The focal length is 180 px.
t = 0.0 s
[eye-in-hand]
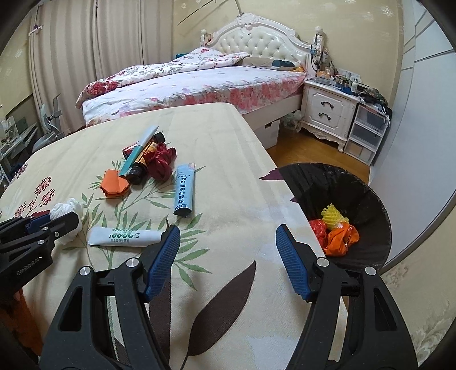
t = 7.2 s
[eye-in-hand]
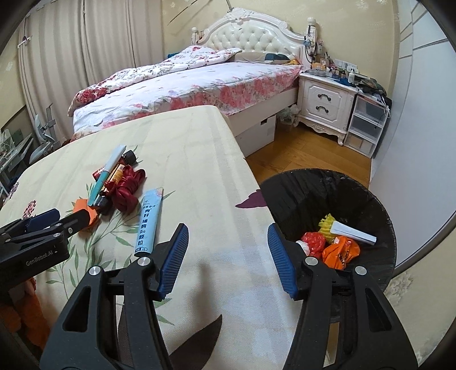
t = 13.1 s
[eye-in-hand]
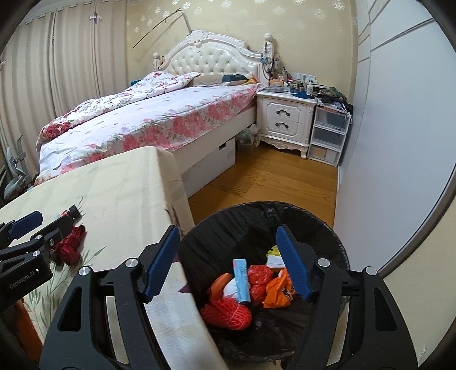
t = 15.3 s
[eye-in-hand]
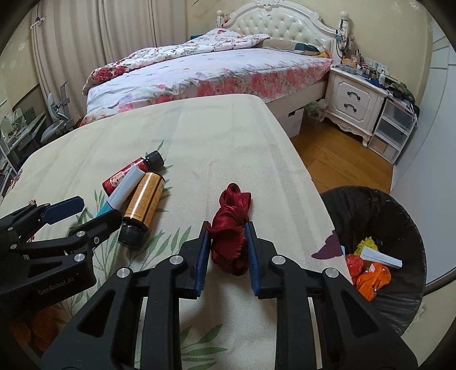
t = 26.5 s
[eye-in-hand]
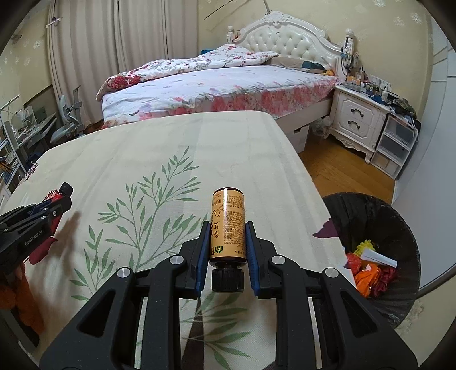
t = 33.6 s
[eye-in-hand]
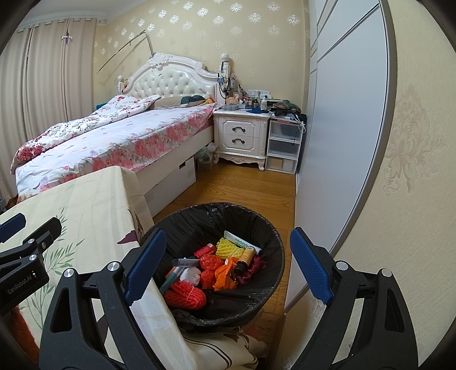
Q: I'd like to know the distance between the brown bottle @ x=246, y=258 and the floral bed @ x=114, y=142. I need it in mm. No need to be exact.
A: About 786 mm
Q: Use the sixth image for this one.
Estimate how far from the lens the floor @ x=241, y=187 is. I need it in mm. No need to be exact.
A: About 1463 mm
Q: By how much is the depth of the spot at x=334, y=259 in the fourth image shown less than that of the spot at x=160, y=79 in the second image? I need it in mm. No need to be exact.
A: 817 mm
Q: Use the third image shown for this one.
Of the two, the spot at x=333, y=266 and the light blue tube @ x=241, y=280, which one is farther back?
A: The light blue tube @ x=241, y=280
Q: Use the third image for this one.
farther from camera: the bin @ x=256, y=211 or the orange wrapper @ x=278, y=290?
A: The bin
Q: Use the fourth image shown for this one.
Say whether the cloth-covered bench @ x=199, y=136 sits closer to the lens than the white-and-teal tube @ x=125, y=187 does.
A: No
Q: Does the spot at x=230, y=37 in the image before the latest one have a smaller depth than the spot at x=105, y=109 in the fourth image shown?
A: No
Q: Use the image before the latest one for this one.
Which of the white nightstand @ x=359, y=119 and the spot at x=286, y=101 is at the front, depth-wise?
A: The spot at x=286, y=101
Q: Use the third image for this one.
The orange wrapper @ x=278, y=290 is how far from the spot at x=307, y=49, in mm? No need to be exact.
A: About 1971 mm
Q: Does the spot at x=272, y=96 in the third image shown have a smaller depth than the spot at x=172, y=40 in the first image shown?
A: Yes
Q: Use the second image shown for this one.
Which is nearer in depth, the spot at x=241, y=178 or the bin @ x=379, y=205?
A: The spot at x=241, y=178
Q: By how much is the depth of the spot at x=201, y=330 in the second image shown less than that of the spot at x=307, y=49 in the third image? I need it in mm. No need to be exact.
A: 1161 mm
